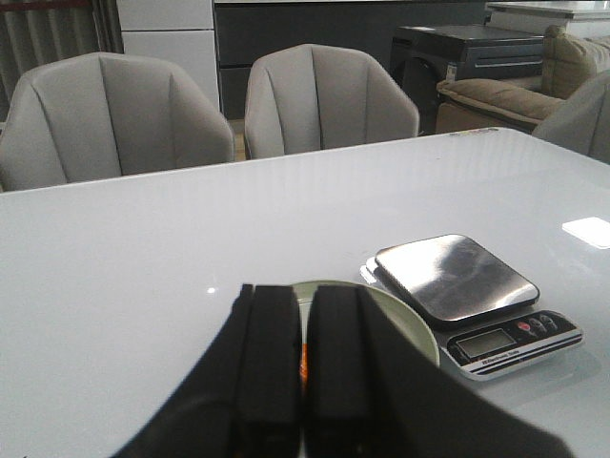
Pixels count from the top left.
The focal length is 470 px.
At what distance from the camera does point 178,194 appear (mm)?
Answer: approximately 819 mm
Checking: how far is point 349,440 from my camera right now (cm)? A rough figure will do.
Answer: approximately 8 cm
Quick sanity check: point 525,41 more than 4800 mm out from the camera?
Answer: no
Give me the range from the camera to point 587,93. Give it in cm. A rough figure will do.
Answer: approximately 109 cm
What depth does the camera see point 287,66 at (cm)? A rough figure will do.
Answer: approximately 128 cm
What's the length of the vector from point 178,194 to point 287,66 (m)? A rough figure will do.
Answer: approximately 0.61 m
